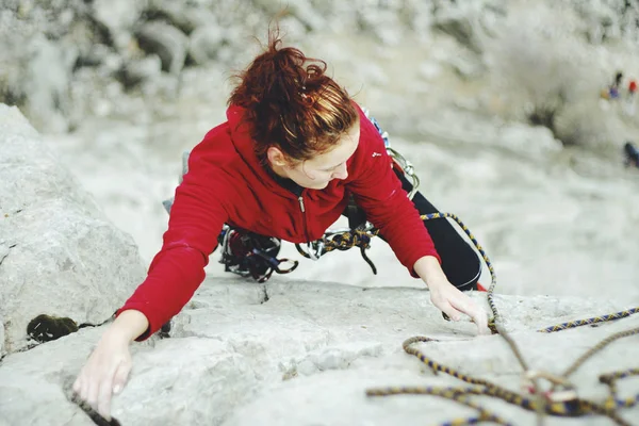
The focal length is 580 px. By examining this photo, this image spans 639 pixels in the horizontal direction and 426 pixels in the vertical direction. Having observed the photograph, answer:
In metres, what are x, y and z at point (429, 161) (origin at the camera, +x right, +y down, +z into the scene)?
(0.86, -0.40, 4.57)

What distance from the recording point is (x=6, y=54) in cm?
461

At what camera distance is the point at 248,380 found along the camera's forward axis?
131 centimetres

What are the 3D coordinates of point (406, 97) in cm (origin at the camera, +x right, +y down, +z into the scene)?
(79, -106, 535)

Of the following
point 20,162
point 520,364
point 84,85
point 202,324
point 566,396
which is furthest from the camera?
point 84,85

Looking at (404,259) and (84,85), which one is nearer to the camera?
(404,259)

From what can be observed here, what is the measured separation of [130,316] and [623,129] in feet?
15.9

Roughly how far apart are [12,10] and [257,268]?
4119mm

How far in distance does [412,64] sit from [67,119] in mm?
3148

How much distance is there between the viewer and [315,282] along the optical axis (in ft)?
7.15

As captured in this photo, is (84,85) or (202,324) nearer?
(202,324)

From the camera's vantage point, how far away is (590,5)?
5605 millimetres

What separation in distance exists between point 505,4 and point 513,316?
4.73m

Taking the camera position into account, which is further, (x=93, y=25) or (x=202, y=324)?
(x=93, y=25)

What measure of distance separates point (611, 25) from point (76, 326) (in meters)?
5.70

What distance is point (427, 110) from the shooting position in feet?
17.3

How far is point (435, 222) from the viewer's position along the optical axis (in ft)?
6.99

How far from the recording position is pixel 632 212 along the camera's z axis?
3951 mm

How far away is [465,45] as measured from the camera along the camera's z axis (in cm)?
572

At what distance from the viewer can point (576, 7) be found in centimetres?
561

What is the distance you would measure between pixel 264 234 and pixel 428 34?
14.7 ft

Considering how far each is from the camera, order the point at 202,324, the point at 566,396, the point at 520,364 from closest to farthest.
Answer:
the point at 566,396
the point at 520,364
the point at 202,324

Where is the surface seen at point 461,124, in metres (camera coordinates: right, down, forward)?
(1.25, -0.78, 5.16)
